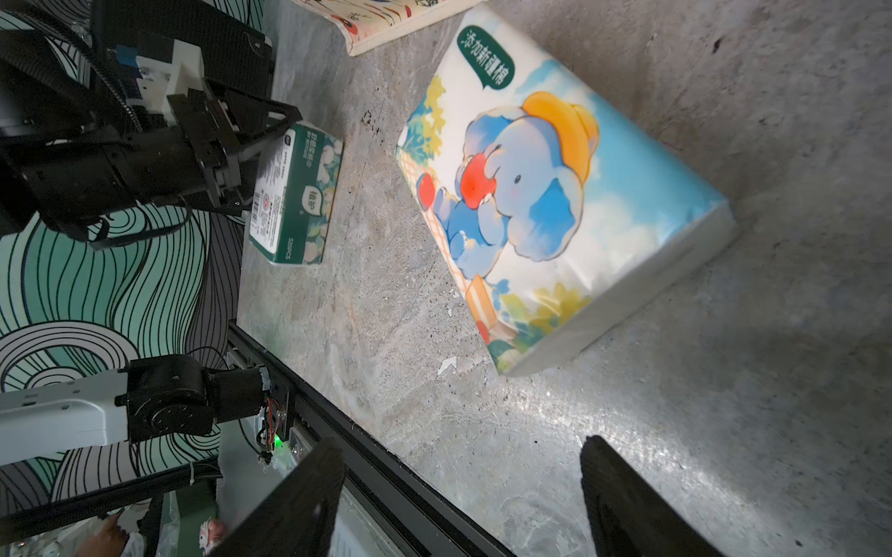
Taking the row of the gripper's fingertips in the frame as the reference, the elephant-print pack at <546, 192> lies above it.
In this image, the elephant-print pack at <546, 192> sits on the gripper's right.
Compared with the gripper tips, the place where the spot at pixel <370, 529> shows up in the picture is lower.
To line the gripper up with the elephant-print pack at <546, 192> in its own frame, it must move 6.2 centimetres up.
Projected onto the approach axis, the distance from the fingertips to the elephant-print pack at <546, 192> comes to 5.3 centimetres.
